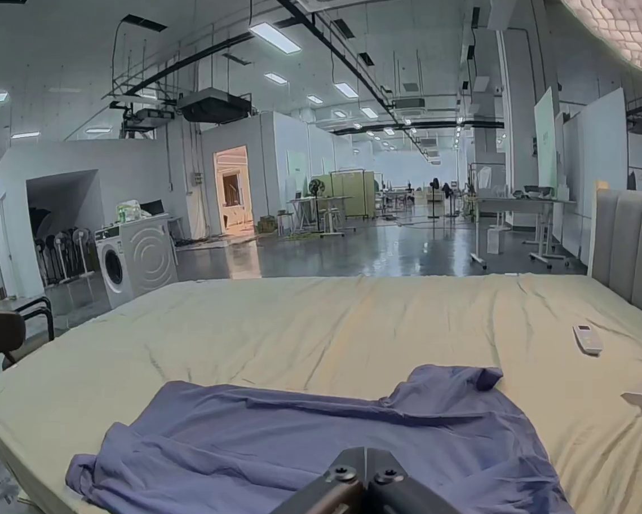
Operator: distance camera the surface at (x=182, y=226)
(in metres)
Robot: 7.788 metres from the camera.
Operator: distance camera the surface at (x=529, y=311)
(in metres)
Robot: 0.731 metres from the camera.
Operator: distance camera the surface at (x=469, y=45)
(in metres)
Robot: 5.759 metres from the camera.
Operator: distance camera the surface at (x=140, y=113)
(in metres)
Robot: 6.541 metres from the camera.
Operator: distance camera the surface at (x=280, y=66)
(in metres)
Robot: 7.152 metres from the camera.
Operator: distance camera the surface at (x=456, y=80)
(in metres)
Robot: 6.812 metres from the camera.
